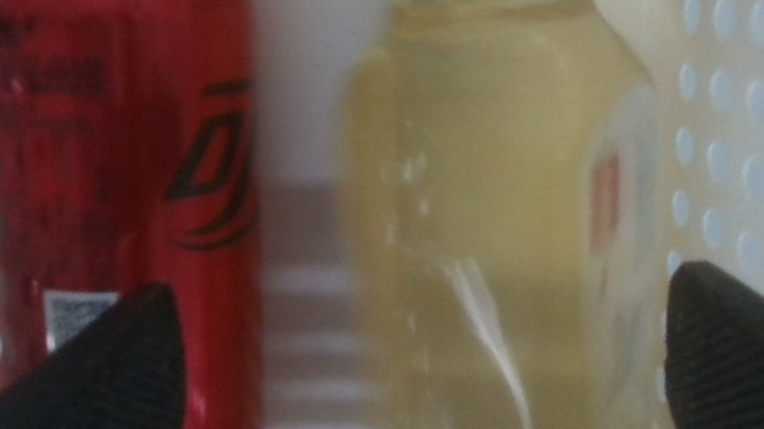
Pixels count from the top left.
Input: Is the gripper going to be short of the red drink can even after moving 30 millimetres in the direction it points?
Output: yes
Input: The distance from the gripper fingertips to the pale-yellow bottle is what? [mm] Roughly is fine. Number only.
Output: 89
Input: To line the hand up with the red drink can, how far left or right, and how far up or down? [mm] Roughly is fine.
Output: left 68 / up 3
